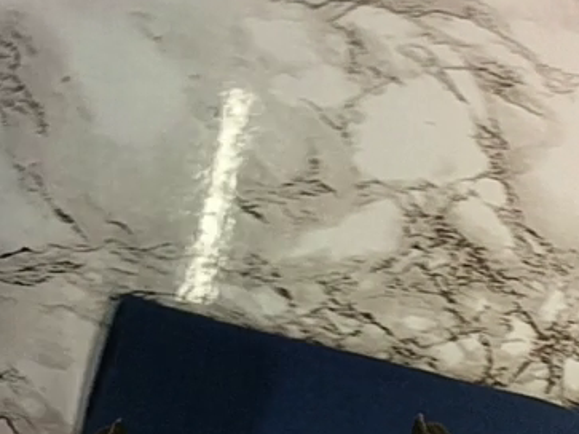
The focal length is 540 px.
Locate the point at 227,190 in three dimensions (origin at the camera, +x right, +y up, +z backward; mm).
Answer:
(-19, 8, -161)

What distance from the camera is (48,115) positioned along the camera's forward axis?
141 mm

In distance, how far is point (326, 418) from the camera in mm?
165

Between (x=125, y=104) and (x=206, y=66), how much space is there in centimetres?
2.8

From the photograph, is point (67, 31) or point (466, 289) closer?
point (67, 31)

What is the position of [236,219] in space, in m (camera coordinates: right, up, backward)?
(-0.016, -0.001, -0.162)

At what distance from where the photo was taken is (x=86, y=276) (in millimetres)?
146

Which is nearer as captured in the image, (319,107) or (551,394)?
(319,107)

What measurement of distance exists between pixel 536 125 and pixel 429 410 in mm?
123

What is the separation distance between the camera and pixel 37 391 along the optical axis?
5.51 inches

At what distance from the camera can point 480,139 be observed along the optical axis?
196 millimetres

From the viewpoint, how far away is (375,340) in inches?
7.06

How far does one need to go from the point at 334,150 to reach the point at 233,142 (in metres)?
0.034

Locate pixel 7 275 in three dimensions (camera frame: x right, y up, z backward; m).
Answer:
(-0.079, -0.018, -0.137)

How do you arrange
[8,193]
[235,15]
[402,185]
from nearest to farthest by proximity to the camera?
1. [8,193]
2. [235,15]
3. [402,185]

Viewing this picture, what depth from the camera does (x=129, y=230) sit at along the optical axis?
15.0cm

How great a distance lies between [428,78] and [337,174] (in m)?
0.052

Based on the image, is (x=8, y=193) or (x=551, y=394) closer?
(x=8, y=193)

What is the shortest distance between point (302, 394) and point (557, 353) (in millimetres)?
125

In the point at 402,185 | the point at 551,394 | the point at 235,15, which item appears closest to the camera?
the point at 235,15

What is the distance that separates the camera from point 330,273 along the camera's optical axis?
0.568 ft

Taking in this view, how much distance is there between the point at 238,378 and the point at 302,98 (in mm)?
90

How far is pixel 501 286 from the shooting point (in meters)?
0.200
